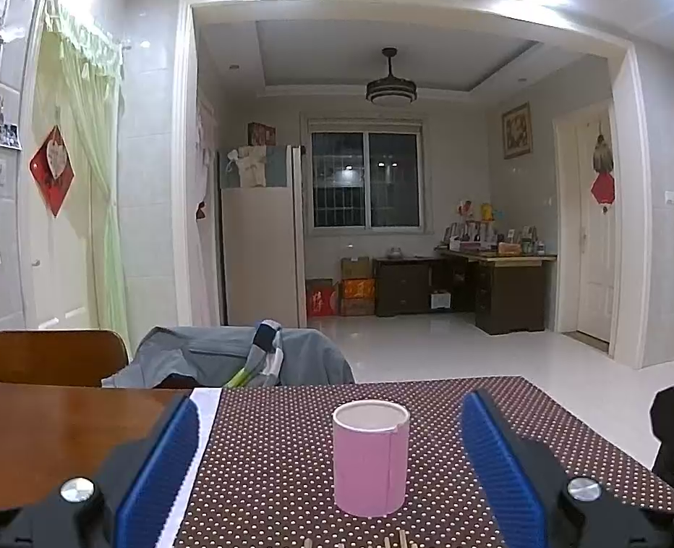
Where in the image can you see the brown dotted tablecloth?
[267, 451]

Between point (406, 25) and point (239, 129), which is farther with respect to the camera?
point (239, 129)

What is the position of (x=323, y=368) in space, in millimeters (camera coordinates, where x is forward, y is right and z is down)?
(914, -27, 197)

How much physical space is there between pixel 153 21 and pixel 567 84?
337.1cm

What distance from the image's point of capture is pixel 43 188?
1611 millimetres

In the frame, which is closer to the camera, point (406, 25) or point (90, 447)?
point (90, 447)

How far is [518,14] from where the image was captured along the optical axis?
7.768 feet

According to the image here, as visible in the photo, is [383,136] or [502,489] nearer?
[502,489]

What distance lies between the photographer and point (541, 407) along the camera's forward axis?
2.230ft

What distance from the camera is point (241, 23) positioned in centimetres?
291.4

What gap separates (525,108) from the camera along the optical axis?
4.140m

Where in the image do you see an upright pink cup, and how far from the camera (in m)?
(371, 460), 0.411 m

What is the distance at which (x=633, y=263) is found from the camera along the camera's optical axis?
273.8 centimetres

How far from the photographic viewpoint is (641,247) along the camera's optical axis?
2641 millimetres

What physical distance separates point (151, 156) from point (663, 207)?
340.0cm

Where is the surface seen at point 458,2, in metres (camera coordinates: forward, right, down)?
(2.326, 0.762, -1.684)

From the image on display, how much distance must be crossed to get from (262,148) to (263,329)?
3.159 meters

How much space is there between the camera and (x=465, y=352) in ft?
11.104

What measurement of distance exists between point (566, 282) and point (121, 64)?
3.894m
